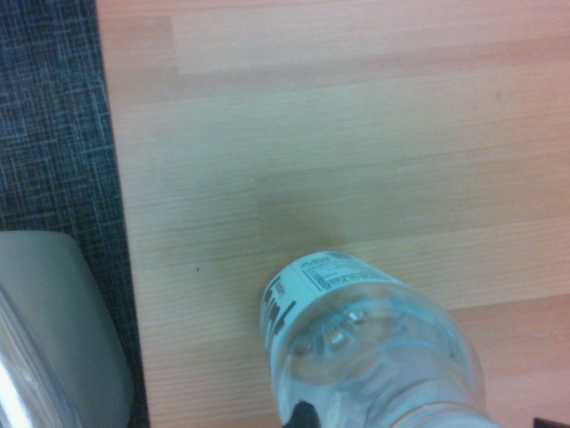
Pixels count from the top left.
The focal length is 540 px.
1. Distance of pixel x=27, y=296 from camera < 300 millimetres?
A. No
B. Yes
A
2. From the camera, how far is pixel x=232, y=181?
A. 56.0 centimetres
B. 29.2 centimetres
B
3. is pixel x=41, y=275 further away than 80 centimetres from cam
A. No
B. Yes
A
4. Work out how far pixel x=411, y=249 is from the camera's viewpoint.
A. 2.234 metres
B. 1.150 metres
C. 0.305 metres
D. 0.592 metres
C
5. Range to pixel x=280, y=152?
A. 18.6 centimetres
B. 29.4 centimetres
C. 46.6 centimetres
B
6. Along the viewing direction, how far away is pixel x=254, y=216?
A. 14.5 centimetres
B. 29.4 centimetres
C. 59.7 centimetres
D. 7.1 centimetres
B
